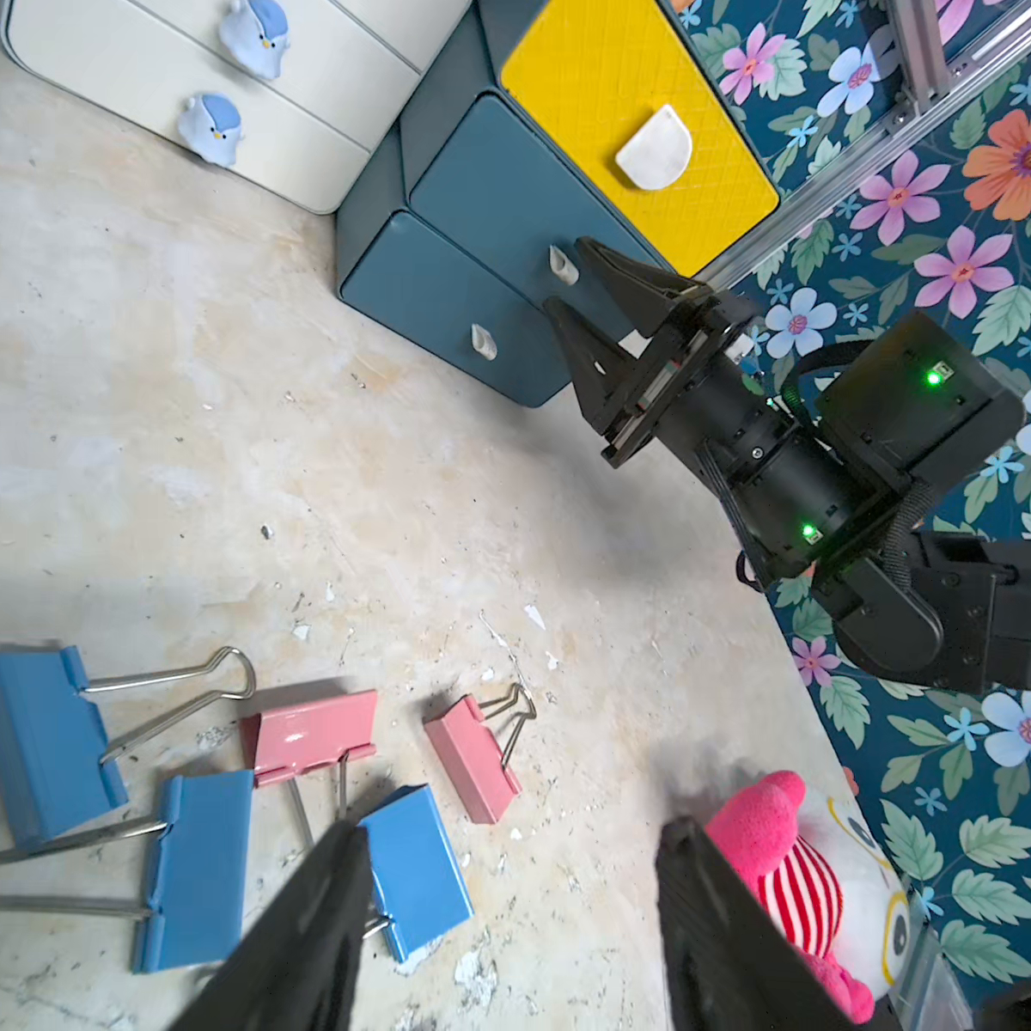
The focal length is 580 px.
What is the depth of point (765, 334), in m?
0.81
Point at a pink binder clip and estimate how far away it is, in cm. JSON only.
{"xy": [466, 746], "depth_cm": 27.1}
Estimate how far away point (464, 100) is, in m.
0.29
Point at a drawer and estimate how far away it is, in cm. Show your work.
Location: (100, 48)
Edge pixels: (161, 135), (205, 48)
Span in pixels = √((205 - 161)² + (135 - 48)²) = 97 px
Actual span ≈ 5.0 cm
Depth = focal length · actual span / span in pixels = 580 · 5.0 / 97 = 29.9 cm
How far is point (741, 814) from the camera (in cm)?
34.0
